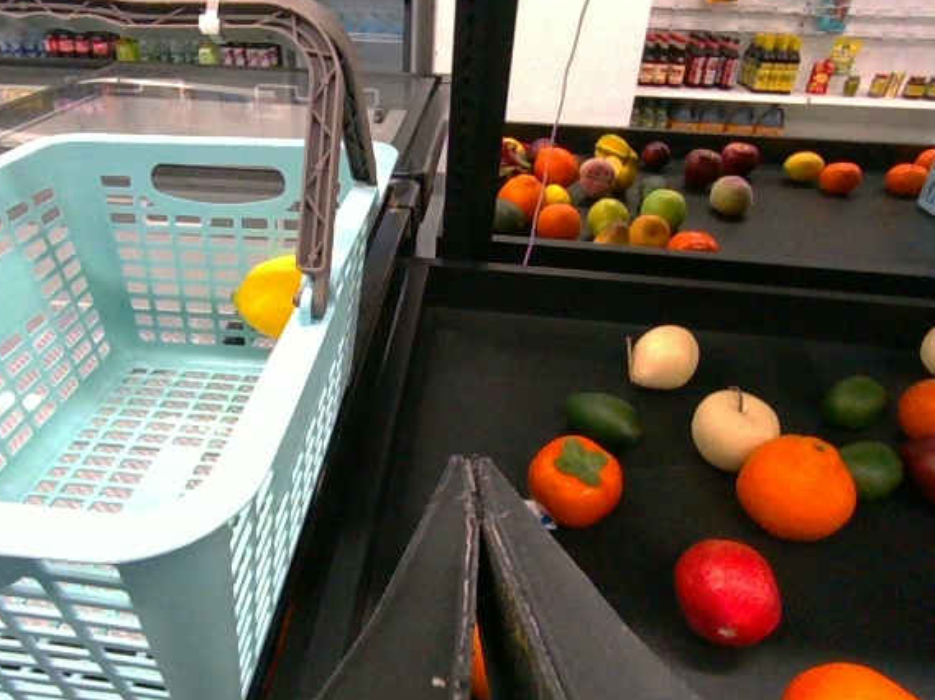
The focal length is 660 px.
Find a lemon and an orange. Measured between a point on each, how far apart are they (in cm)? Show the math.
Lemon: pixel (265, 296), depth ≈ 46.6 cm
Orange: pixel (794, 480), depth ≈ 57.2 cm
Gap in the image plane ≈ 46.7 cm
Depth gap = 57.2 − 46.6 = 10.6 cm
Total distance = √(gap in the image plane² + depth gap²) = √(46.7² + 10.6²) = 47.9 cm
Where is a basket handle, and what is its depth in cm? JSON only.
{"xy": [275, 13], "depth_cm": 26.0}
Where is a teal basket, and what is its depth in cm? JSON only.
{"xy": [104, 449], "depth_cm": 46.4}
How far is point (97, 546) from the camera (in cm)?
16.0
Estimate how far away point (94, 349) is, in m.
0.526
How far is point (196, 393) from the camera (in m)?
0.518
